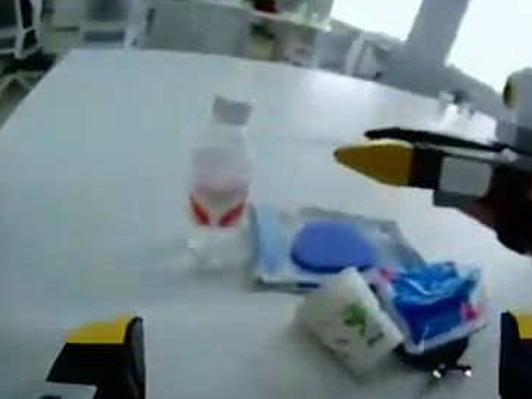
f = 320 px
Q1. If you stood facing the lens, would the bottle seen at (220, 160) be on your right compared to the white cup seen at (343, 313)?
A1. yes

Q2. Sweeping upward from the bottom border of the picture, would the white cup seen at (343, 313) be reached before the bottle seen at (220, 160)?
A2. yes

